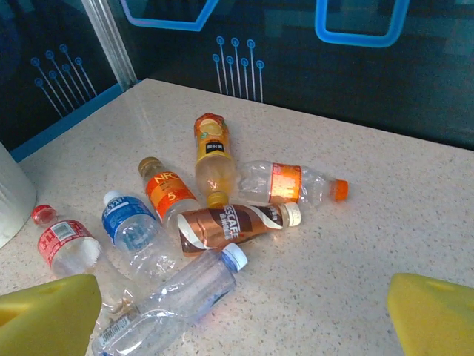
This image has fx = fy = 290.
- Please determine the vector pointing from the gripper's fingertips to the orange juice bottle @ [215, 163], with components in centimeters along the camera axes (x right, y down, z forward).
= -3.6, -6.1, 34.1
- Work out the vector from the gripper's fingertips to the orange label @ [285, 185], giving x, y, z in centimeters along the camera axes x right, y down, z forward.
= 6.4, -2.9, 30.7
